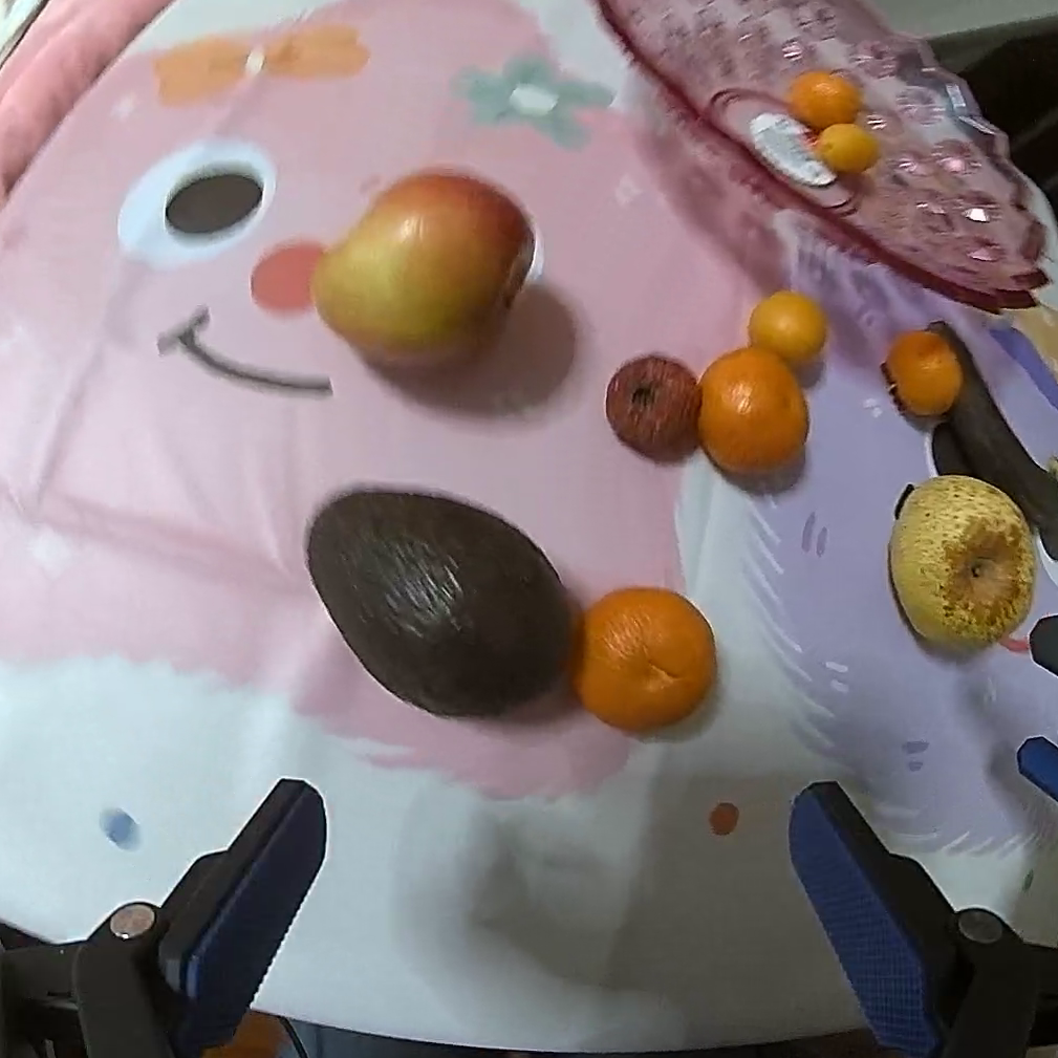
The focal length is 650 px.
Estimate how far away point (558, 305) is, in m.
0.225
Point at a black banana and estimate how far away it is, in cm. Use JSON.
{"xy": [990, 441], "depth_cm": 25.3}
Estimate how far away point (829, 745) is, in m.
0.241
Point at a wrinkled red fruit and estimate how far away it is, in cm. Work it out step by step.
Position in the image: (652, 403)
Endpoints: (604, 405), (698, 412)
Size in pixels = sqrt((698 - 604)**2 + (412 - 405)**2) = 94 px
Physical size ~ 3.2 cm
Depth = focal length * physical size / size in pixels = 650 * 3.2 / 94 = 22.1 cm
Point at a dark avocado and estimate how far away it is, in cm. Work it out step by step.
Position in the image: (437, 599)
Endpoints: (433, 714), (452, 498)
Size in pixels = sqrt((452 - 433)**2 + (714 - 498)**2) = 217 px
Physical size ~ 5.8 cm
Depth = focal length * physical size / size in pixels = 650 * 5.8 / 217 = 17.4 cm
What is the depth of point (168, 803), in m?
0.178
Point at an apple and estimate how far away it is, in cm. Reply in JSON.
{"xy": [422, 268], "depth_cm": 15.3}
